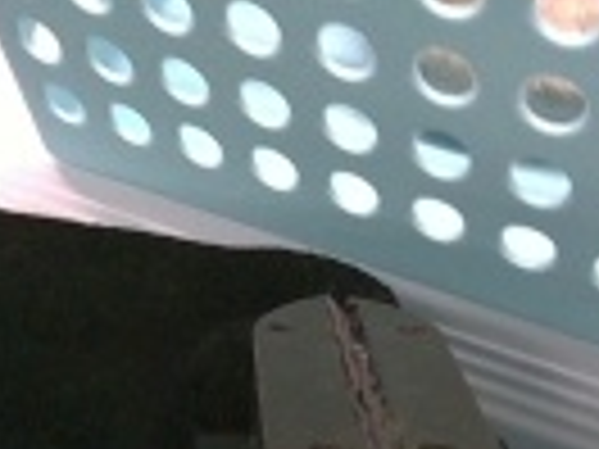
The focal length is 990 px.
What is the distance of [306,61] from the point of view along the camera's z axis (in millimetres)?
149

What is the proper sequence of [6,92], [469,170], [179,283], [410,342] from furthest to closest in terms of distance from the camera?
[6,92]
[179,283]
[469,170]
[410,342]

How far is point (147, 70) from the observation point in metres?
0.17

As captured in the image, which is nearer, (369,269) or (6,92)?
(369,269)

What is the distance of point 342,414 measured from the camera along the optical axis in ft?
0.29

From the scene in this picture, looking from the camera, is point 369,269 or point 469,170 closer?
point 469,170

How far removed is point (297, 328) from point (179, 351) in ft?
0.18

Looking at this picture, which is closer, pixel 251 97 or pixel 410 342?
pixel 410 342

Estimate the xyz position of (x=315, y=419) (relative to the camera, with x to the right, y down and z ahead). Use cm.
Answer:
(0.1, 1.7, 8.7)

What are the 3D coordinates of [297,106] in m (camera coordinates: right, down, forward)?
(-0.001, -0.018, 0.157)

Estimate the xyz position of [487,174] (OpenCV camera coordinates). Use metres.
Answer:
(0.028, -0.007, 0.149)

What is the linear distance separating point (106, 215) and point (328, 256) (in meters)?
0.05

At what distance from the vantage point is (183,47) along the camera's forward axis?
0.16m

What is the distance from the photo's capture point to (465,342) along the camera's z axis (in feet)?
0.57

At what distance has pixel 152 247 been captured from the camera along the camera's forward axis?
0.18 meters

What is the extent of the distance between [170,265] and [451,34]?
2.66 inches

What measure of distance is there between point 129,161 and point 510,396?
0.08 metres

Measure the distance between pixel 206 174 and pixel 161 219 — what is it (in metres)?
0.02

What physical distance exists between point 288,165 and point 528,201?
4.2 cm

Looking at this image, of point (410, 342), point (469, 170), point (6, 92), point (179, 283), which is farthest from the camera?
point (6, 92)

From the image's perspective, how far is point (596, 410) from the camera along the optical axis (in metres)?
0.16

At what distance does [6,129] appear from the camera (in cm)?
21.7

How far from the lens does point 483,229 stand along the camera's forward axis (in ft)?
0.52
